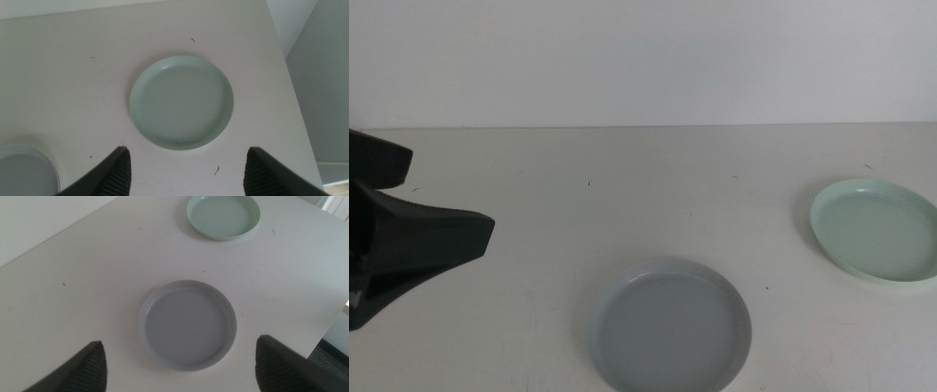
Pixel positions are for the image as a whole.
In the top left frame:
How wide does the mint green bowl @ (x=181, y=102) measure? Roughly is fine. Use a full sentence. Edge to edge, the mint green bowl @ (x=181, y=102) spans 7 inches.
